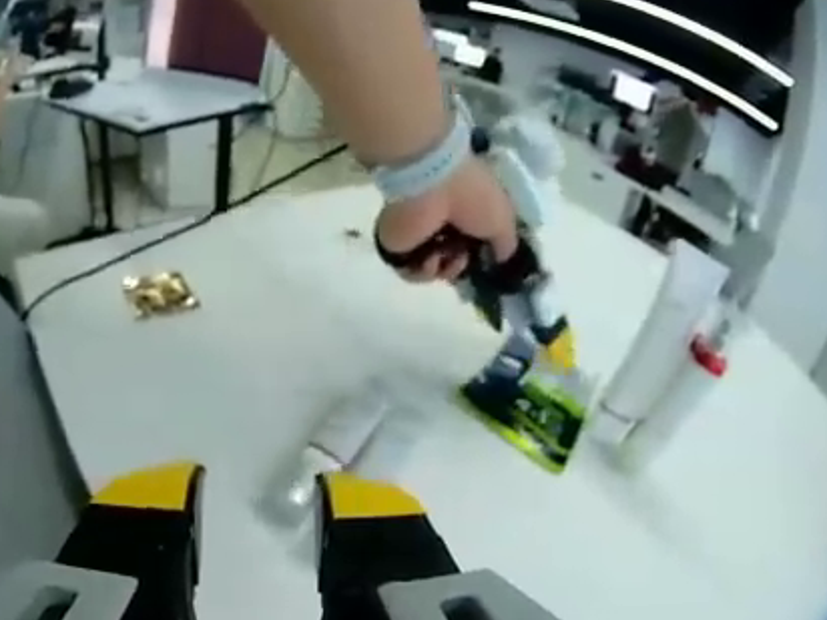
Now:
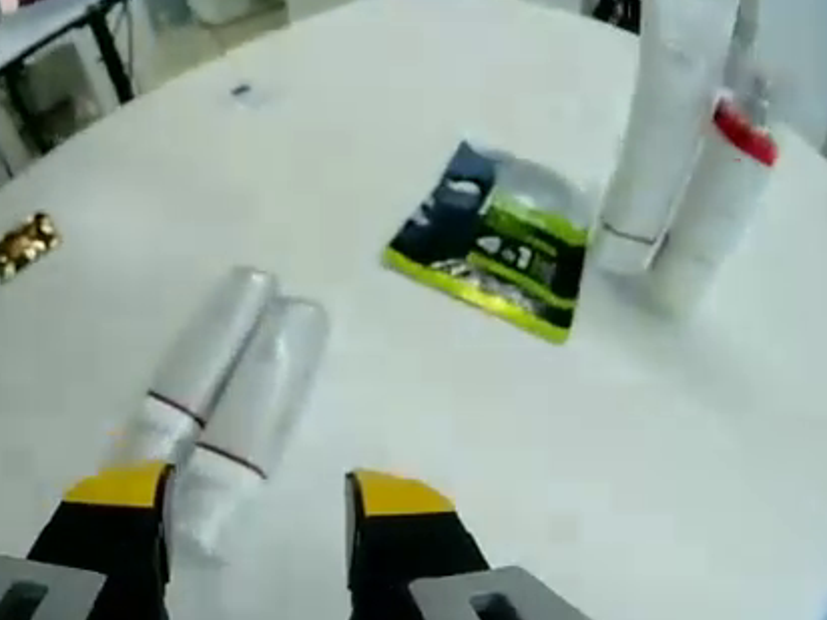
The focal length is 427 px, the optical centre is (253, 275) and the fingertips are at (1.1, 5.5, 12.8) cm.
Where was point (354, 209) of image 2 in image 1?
[435, 357]
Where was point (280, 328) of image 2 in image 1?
[374, 429]
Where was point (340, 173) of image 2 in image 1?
[427, 328]
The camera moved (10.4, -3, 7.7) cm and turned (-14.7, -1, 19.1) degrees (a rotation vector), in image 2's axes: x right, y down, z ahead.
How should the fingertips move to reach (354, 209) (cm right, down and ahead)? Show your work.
In image 1: (435, 357)
Lens distortion: too large to triangulate
Estimated depth ~ 27.6 cm
Right of the camera ~ 6.7 cm
Down from the camera ~ -4.4 cm
Offset = (right, down, depth) - fingertips = (6.7, -4.4, 27.6) - (1.1, 5.5, 12.8) = (5.6, -9.9, 14.8) cm
If I closed now, would that point be between the fingertips? no
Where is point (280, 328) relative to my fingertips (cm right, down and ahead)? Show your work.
In image 1: (374, 429)
Lens distortion: too large to triangulate
Estimated depth ~ 19.0 cm
Right of the camera = (x - centre x) * depth / focal length = (280 - 253) * 19.0 / 427 = 1.2 cm
Down from the camera = (y - centre y) * depth / focal length = (328 - 275) * 19.0 / 427 = 2.4 cm
Offset = (right, down, depth) - fingertips = (1.2, 2.4, 19.0) - (1.1, 5.5, 12.8) = (0.1, -3.1, 6.2) cm
If I closed now, would that point be between the fingertips? no
